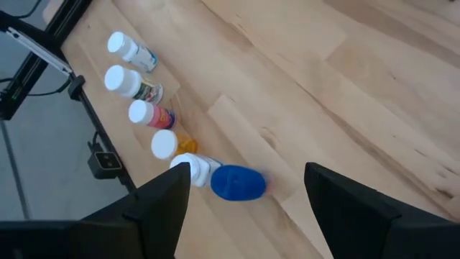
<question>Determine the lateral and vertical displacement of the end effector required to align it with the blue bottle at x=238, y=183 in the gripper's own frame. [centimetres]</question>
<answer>right 0.1 centimetres / down 9.3 centimetres</answer>
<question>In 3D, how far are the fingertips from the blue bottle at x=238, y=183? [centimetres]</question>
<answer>16.0 centimetres</answer>
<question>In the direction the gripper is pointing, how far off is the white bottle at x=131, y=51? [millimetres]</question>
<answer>345 millimetres</answer>
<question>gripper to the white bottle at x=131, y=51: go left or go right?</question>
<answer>left</answer>
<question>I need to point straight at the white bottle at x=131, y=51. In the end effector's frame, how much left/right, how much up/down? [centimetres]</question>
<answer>left 18.6 centimetres / up 4.2 centimetres</answer>
